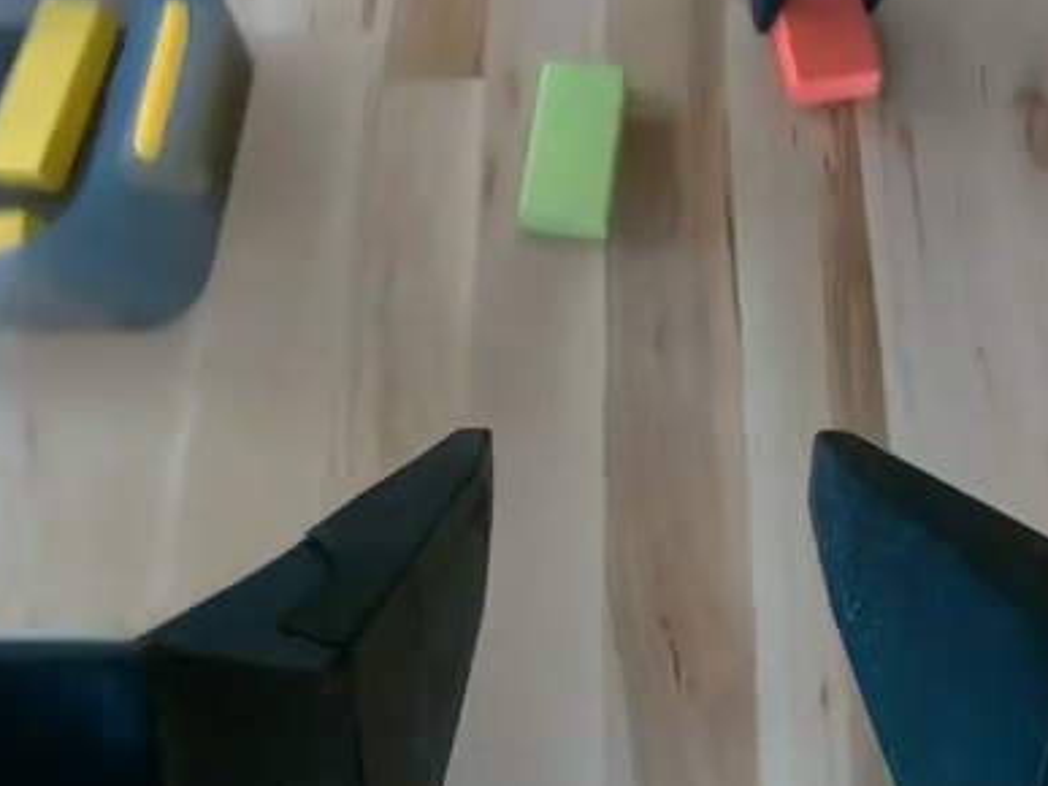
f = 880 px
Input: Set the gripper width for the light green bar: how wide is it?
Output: 2.9 centimeters
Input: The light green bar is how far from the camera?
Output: 29.4 centimeters
